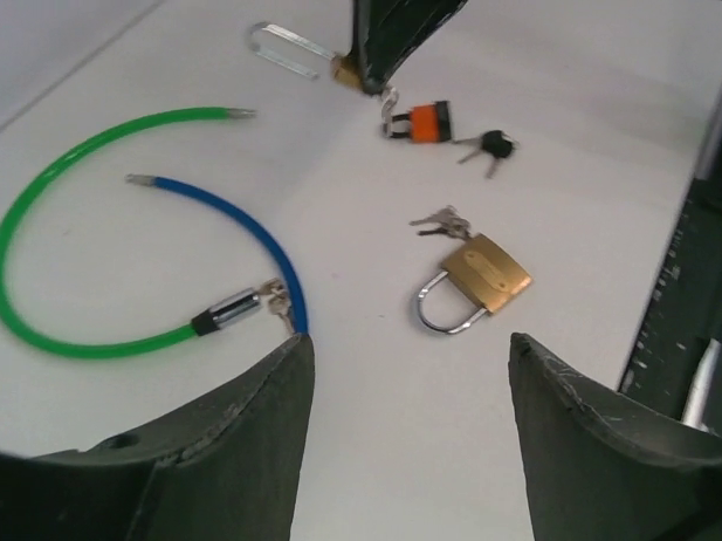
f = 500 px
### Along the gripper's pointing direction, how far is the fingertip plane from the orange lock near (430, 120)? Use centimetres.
38 cm

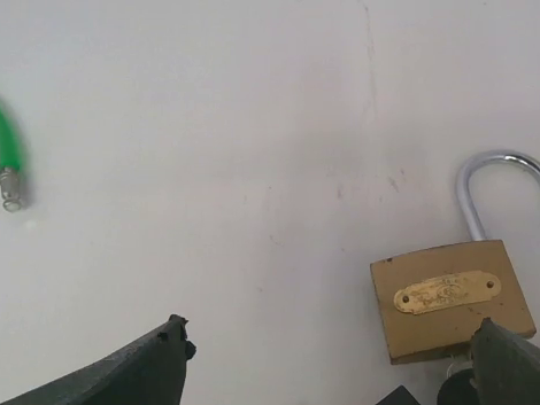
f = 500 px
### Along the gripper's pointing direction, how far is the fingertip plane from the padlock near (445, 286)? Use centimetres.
6 cm

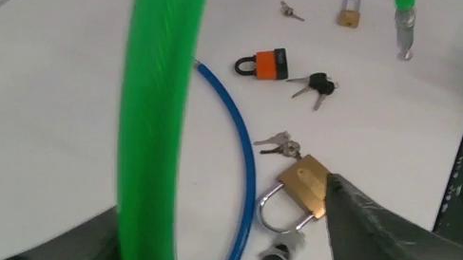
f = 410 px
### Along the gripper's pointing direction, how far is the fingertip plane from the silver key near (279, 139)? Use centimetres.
24 cm

